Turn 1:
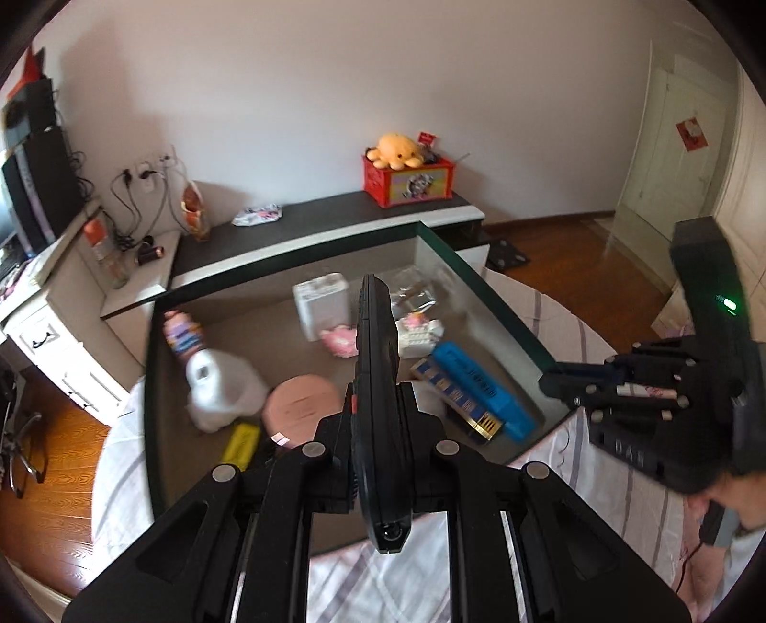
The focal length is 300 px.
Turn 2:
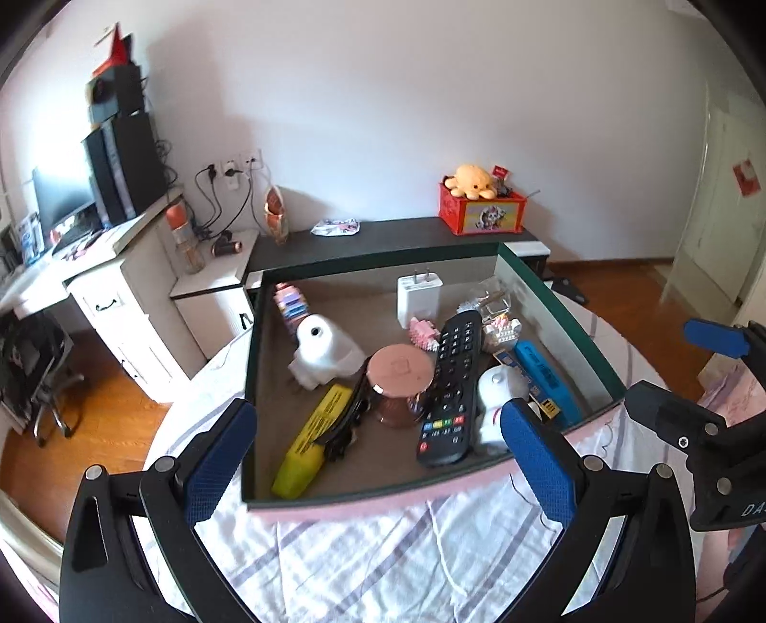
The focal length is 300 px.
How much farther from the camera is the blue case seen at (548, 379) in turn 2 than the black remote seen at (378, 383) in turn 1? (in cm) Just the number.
13.6

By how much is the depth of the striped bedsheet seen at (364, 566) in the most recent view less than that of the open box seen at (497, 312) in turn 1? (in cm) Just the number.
8.2

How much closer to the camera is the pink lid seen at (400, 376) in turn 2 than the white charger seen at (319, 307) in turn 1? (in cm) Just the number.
3.5

